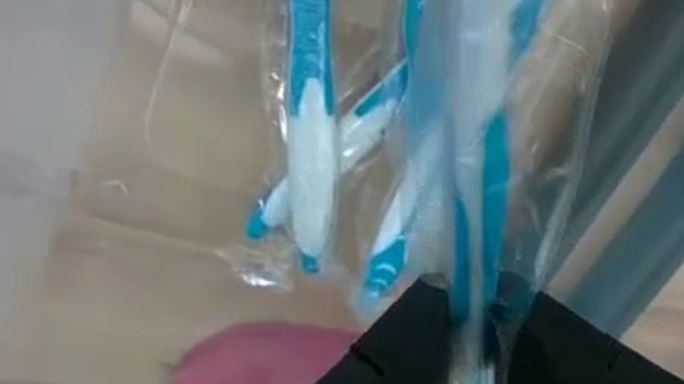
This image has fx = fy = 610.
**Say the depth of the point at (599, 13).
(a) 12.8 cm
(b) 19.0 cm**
b

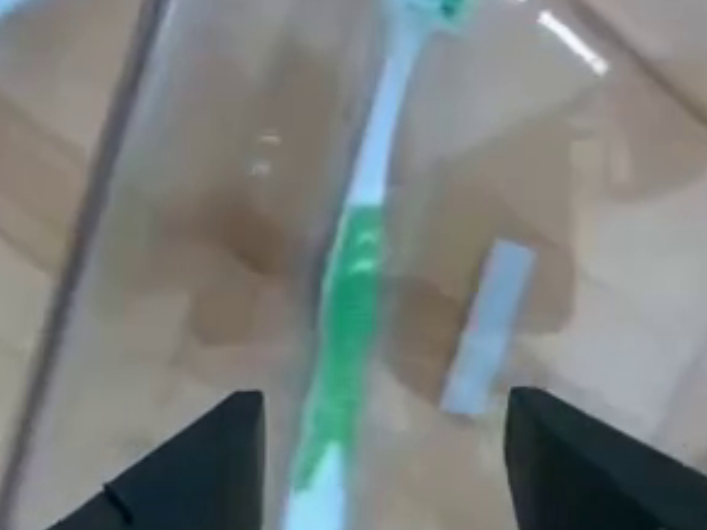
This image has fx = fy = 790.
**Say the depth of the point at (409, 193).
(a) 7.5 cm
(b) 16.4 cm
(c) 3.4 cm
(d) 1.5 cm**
b

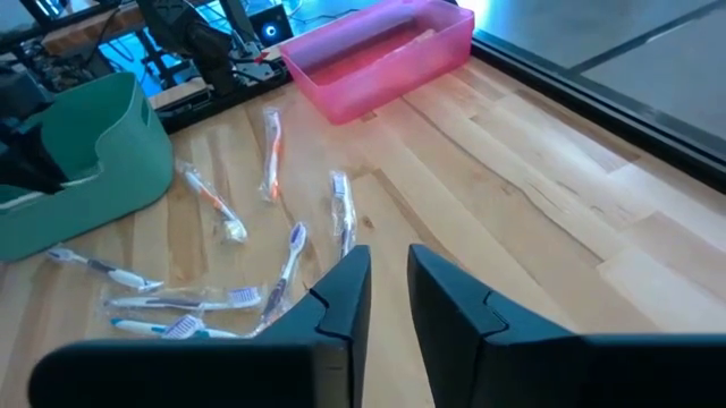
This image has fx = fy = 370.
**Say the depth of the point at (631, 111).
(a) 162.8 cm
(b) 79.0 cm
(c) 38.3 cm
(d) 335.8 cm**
c

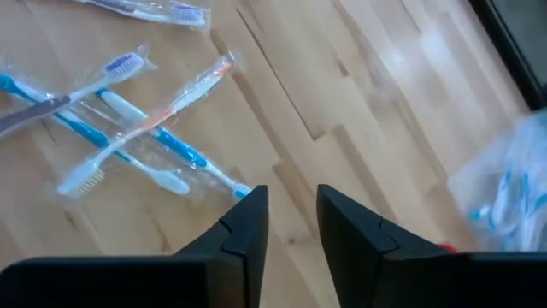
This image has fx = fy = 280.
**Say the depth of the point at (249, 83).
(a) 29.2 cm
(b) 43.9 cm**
a

